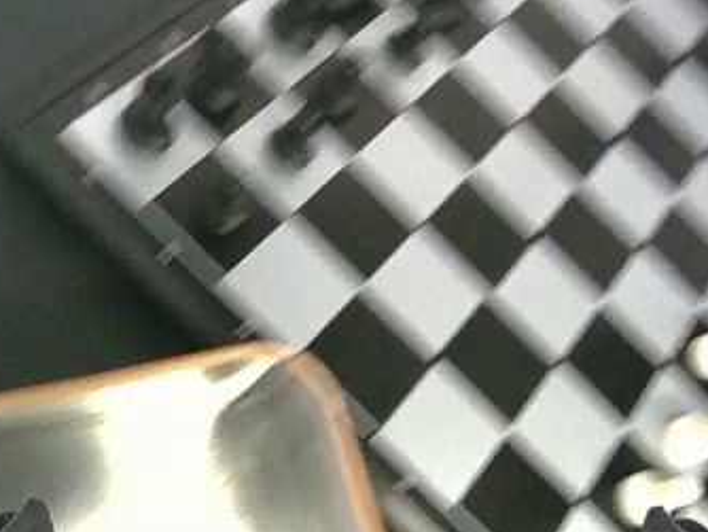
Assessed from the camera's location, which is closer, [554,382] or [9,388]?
[9,388]

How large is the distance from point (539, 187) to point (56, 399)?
0.186 m

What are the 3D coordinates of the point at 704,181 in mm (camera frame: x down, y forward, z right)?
(-34, 331, 140)

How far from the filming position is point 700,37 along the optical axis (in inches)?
14.33

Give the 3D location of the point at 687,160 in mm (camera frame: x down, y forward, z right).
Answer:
(-42, 332, 133)

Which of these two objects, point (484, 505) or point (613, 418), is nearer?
point (484, 505)

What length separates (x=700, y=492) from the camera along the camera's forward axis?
276 millimetres

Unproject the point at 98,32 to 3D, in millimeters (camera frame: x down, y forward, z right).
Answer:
(-78, 276, -85)

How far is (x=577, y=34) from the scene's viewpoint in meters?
0.335

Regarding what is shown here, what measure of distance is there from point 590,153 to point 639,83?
4.8 cm

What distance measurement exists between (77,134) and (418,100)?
4.61 inches

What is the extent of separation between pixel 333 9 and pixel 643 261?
14.4cm

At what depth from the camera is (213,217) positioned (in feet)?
0.804

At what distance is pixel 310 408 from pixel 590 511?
109 millimetres

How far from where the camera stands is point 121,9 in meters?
0.282

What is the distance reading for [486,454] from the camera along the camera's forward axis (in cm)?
25.4

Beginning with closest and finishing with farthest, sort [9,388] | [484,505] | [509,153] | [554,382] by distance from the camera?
1. [9,388]
2. [484,505]
3. [554,382]
4. [509,153]

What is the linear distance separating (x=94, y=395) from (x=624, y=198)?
0.690 ft

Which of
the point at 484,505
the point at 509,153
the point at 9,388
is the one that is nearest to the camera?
the point at 9,388

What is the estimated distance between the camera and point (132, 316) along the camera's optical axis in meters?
0.246

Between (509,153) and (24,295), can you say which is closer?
(24,295)

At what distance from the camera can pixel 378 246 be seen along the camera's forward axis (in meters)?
0.266

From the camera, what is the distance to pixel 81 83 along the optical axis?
0.825 ft
